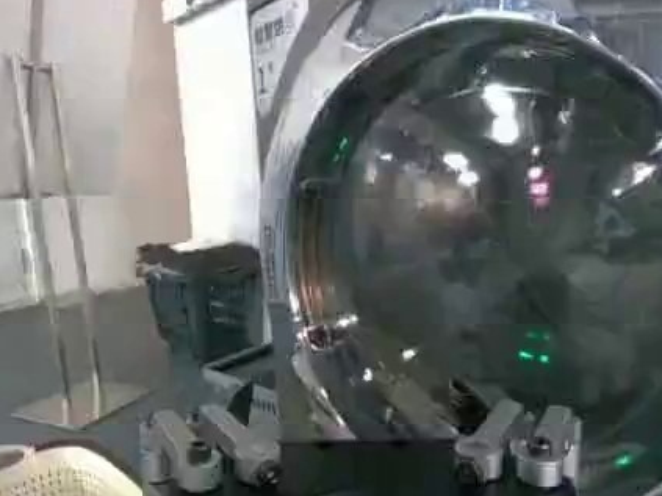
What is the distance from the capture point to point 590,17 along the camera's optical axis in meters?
0.350

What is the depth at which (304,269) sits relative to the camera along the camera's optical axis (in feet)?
2.012

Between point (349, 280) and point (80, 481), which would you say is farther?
point (80, 481)

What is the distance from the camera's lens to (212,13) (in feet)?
6.342

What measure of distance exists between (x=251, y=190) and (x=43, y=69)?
784 millimetres

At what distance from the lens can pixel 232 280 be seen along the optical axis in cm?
201.2

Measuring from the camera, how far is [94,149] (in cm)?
162.8

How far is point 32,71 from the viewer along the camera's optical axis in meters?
1.397

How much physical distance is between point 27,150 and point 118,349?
3.525 ft

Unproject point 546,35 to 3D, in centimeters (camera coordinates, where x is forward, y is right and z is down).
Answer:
(37.3, 15.3, -15.1)

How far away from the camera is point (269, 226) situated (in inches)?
24.74

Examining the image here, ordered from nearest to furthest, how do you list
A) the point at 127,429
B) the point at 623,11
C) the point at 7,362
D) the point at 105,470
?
1. the point at 623,11
2. the point at 105,470
3. the point at 127,429
4. the point at 7,362

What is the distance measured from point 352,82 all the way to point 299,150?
0.098 meters

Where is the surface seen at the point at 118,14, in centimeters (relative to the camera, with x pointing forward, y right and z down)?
(155.5, -63.1, -68.8)

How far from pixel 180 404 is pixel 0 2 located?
1193mm

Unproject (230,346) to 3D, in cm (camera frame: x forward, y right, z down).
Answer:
(203.4, -39.6, 39.0)

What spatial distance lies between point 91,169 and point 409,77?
4.665ft

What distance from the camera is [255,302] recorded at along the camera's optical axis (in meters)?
2.112

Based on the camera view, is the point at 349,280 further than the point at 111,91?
No

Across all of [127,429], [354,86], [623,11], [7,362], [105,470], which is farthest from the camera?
[7,362]

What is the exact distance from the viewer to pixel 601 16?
34.5 cm

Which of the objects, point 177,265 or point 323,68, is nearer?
point 323,68

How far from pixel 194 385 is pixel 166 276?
0.421 metres
